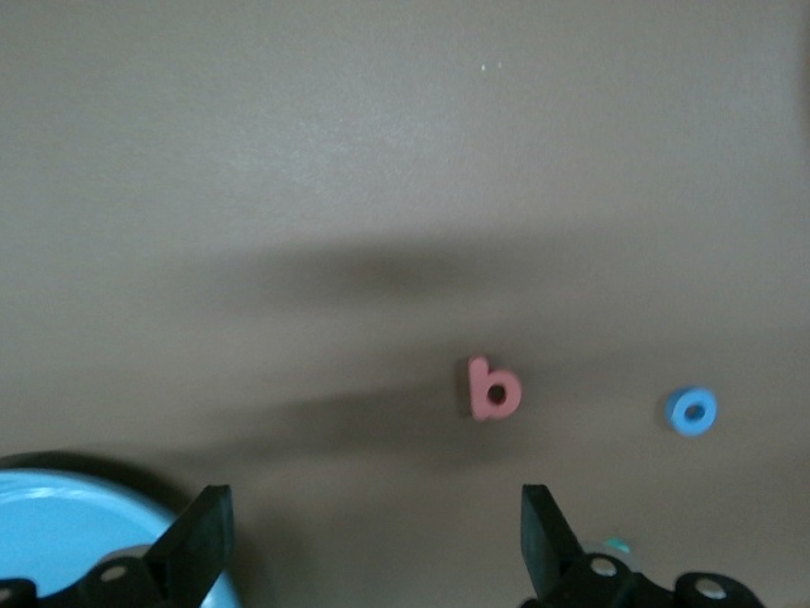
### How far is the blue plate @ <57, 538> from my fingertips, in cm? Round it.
19 centimetres.

